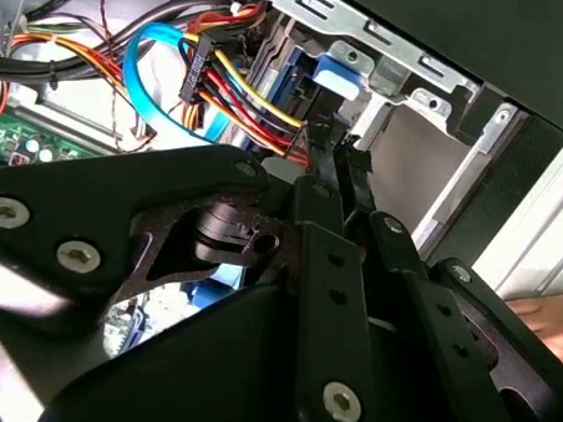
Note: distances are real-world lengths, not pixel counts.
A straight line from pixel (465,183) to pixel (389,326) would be 10 cm long.
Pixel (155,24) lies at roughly 20 cm from the camera.
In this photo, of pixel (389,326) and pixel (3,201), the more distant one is pixel (389,326).
